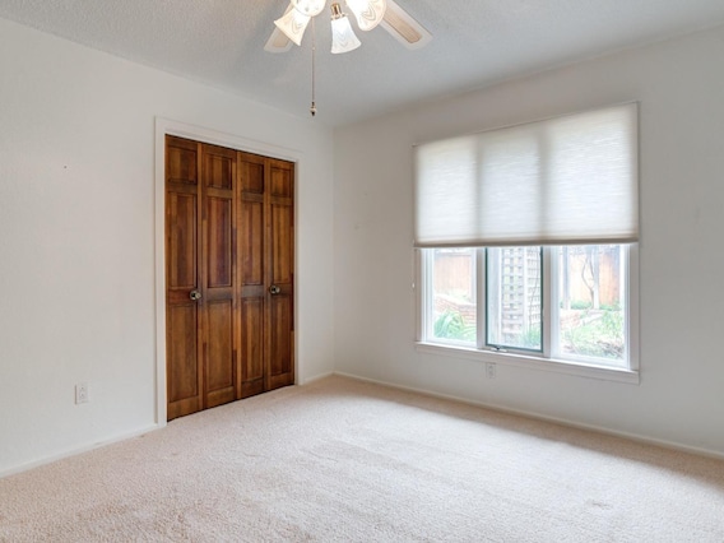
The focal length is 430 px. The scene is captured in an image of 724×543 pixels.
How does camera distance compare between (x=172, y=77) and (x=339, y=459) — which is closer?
(x=339, y=459)

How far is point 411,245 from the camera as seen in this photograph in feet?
13.1

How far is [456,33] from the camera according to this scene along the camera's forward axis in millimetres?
2658

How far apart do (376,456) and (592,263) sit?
1999 mm

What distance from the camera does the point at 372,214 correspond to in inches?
168

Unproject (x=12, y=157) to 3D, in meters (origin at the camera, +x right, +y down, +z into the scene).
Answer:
(-2.02, -0.66, 2.48)

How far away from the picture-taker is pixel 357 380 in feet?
14.4

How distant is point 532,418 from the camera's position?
329 cm

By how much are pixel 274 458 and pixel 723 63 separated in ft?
11.8

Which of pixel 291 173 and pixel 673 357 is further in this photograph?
pixel 291 173

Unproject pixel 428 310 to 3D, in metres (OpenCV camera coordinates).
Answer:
(0.61, 0.36, 3.98)

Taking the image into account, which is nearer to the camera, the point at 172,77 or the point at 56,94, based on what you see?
the point at 56,94

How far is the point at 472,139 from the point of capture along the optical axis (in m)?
3.53

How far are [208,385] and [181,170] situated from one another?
5.66ft

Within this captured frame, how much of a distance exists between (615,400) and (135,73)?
4.01m

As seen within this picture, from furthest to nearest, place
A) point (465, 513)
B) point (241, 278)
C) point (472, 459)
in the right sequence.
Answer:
point (241, 278)
point (472, 459)
point (465, 513)

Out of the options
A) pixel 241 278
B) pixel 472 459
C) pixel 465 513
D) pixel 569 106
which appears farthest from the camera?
pixel 241 278

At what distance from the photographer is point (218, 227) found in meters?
3.55

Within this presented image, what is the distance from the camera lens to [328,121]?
4356mm

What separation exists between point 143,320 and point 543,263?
117 inches

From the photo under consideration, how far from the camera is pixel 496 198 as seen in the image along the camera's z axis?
342 centimetres

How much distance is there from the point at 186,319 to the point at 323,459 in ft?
5.07

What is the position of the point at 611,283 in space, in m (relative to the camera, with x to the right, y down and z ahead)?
(1.72, 0.08, 3.02)
